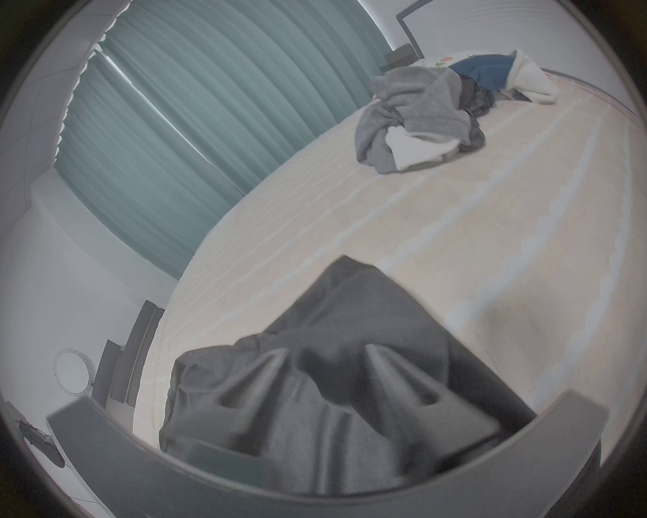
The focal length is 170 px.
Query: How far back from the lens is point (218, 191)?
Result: 136.9 cm
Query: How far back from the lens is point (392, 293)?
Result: 12.7 cm
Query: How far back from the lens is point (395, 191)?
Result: 21.7 cm
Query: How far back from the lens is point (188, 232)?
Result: 156.8 cm
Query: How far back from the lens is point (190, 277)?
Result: 71.4 cm
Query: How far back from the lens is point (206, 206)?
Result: 143.9 cm
